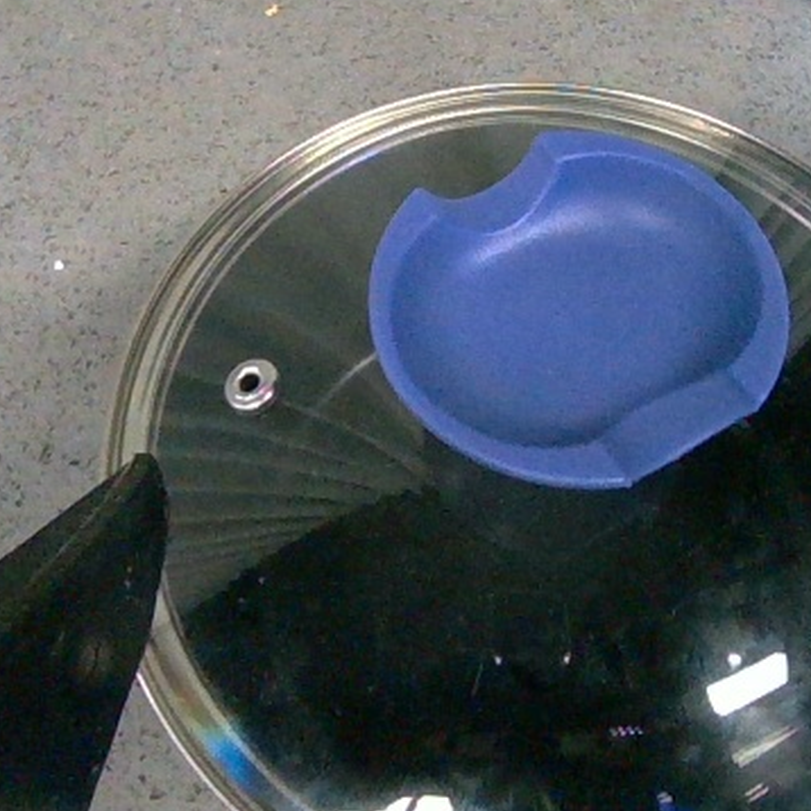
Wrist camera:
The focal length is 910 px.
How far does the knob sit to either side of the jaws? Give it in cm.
1.2 centimeters right

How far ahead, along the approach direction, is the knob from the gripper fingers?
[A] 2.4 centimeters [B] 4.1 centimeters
[B] 4.1 centimeters

